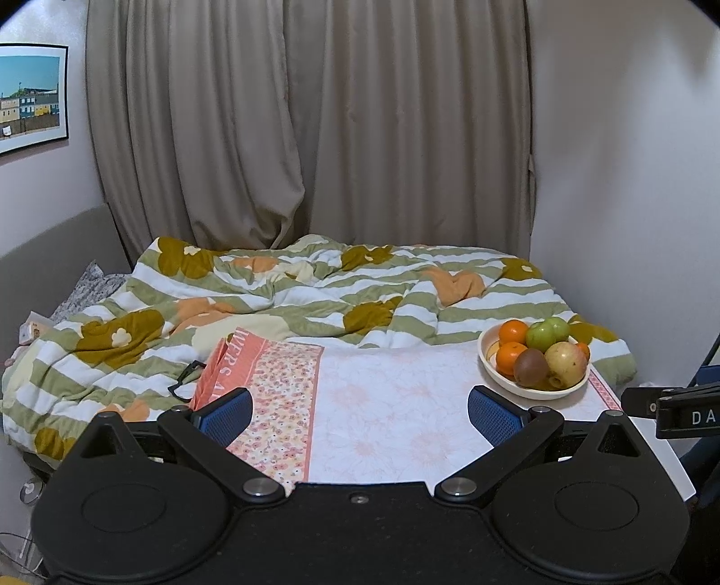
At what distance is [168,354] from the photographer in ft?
2.799

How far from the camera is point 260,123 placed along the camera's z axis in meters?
1.230

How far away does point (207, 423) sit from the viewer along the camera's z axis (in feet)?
0.340

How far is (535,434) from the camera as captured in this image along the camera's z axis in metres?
0.082

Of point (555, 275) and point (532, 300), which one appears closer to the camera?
point (532, 300)

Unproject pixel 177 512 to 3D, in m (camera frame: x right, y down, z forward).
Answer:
(-0.034, 0.037, 0.048)

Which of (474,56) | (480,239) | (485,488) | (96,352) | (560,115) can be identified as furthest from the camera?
(480,239)

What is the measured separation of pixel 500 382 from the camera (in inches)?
18.23

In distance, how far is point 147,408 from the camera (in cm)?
68.3

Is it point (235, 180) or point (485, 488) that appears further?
point (235, 180)

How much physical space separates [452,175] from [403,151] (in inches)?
10.32

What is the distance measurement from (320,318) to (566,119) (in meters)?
1.252

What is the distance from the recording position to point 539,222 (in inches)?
54.88

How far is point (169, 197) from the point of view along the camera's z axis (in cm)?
137.6

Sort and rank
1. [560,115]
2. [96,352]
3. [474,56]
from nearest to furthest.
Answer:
1. [96,352]
2. [560,115]
3. [474,56]

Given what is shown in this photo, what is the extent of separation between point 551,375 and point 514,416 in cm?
41.3

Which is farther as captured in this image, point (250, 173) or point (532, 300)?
point (250, 173)

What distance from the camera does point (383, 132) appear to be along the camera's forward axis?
137.0 cm

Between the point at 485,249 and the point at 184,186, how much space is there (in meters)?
1.471

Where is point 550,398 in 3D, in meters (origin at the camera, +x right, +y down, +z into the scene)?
(0.281, 0.125, 0.429)

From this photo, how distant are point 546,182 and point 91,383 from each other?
6.171ft

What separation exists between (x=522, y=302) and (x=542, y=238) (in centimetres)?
55.5

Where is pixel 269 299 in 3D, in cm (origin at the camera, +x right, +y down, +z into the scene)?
(-30.9, -5.0, 111.9)
